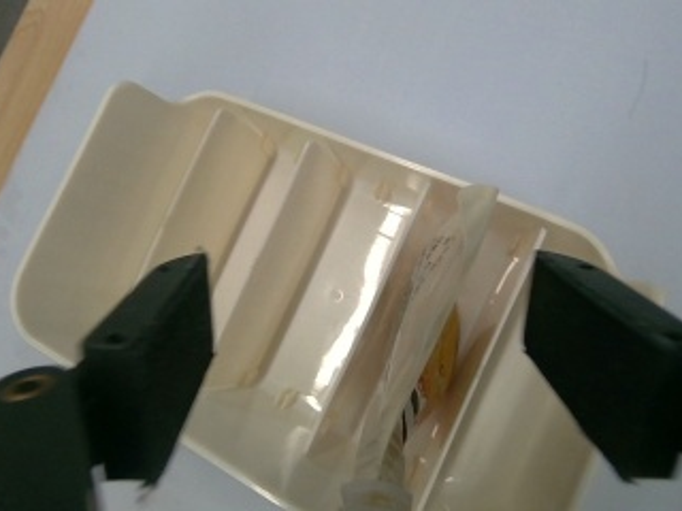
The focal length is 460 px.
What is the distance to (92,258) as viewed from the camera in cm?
22.1

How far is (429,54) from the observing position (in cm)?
26.7

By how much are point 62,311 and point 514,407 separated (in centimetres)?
22.3

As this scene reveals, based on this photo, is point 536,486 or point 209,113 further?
point 209,113

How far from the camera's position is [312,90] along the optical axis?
27.9 cm

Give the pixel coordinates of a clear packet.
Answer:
(431, 320)

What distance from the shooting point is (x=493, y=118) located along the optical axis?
255mm

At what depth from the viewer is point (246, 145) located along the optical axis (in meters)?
0.248

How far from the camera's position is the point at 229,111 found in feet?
0.782

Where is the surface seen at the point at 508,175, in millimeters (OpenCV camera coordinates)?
(88, -43, 249)

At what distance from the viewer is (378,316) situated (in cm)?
23.0

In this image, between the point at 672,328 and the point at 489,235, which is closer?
the point at 672,328

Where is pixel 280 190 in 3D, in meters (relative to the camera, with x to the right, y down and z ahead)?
(-0.036, -0.038, 0.271)

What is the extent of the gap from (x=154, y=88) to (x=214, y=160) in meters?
0.114

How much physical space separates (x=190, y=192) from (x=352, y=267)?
94mm

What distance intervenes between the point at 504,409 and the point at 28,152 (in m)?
0.349

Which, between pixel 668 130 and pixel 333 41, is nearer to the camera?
pixel 668 130

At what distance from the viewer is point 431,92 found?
0.264 meters
